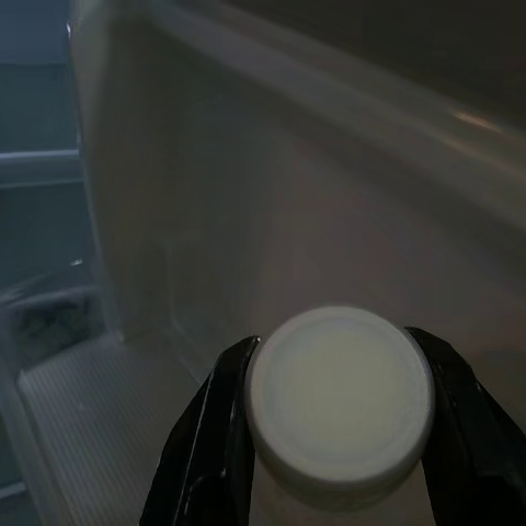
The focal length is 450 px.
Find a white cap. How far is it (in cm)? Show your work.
Pixel: (340, 386)
Opposite edges: (247, 407), (432, 407)
Size in pixels = 432 - 247 = 185 px
True size ~ 3.2 cm
Depth = focal length * true size / size in pixels = 450 * 3.2 / 185 = 7.8 cm
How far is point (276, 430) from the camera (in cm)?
7.5
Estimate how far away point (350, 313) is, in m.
0.090
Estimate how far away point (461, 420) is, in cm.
7.2
